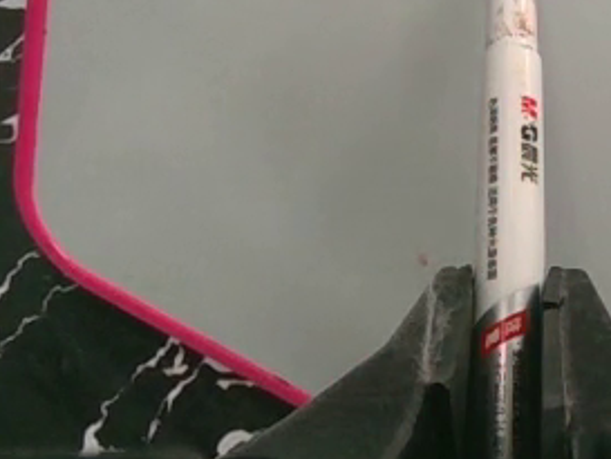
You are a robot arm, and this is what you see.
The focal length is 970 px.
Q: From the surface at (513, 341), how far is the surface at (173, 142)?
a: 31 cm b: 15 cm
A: b
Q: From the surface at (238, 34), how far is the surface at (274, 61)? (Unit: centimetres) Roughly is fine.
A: 1 cm
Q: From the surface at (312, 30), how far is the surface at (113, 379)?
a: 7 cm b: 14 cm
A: b
